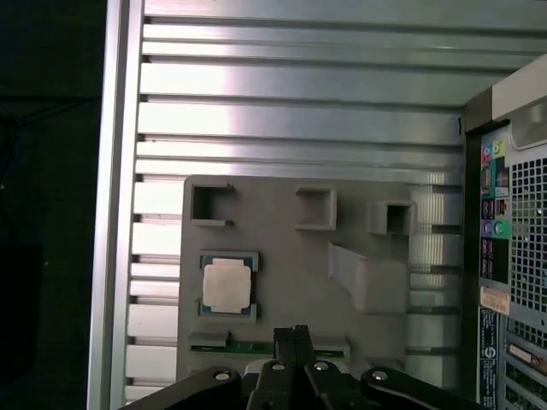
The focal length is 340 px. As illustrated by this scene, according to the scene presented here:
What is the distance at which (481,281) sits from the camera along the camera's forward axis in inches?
12.06

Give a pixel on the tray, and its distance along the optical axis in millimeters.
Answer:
(278, 248), 325 millimeters

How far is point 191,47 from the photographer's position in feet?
1.108

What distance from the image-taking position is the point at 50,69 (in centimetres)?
116.7

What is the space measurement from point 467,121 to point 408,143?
0.053 meters

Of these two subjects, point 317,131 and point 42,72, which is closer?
point 317,131

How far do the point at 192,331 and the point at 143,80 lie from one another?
0.252m

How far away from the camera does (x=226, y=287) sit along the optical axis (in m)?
0.310

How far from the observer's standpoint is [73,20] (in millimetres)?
1174

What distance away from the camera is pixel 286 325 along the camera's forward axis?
1.060 feet

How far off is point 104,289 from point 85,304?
0.974 m

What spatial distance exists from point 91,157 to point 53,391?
2.636 feet

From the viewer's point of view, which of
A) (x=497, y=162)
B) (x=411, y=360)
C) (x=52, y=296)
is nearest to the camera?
(x=497, y=162)

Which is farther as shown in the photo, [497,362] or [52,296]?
[52,296]

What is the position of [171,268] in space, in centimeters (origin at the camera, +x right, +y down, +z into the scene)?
(-9.8, 5.9, 33.3)

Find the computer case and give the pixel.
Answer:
(513,214)

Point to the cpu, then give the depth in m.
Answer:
(226, 286), 0.310 m

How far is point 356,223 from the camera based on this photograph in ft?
1.070

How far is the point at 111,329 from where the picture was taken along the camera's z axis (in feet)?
1.095

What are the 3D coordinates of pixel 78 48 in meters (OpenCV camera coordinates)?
(-0.675, -0.559, 1.169)
